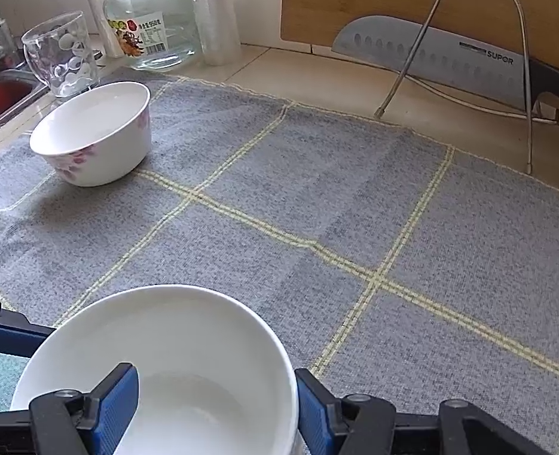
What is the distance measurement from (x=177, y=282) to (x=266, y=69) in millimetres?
303

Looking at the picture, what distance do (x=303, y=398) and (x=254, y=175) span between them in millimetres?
250

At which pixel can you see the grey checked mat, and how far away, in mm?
(349,221), 307 mm

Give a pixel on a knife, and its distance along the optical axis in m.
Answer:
(469, 66), 0.334 m

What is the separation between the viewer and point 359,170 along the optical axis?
0.347 m

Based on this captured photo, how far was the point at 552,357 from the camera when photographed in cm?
22.3

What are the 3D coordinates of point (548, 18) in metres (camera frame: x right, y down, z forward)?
(0.225, -0.173, 0.287)

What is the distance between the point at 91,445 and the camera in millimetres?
81

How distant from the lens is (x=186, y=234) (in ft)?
1.020

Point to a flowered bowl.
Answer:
(92, 132)

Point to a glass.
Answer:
(62, 54)

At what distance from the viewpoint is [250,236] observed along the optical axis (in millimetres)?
307

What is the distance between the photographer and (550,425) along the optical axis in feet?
0.638

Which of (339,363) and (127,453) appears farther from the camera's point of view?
(339,363)

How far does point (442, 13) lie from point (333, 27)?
104mm

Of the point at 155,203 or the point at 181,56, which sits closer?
the point at 155,203

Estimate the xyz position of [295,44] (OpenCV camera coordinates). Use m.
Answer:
(0.025, -0.221, 0.511)

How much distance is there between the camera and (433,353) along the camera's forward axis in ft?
0.768

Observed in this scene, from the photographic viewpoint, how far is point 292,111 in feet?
1.323

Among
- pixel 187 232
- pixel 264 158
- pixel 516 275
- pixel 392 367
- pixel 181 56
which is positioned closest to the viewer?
pixel 392 367

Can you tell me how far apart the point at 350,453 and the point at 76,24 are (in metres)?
0.520
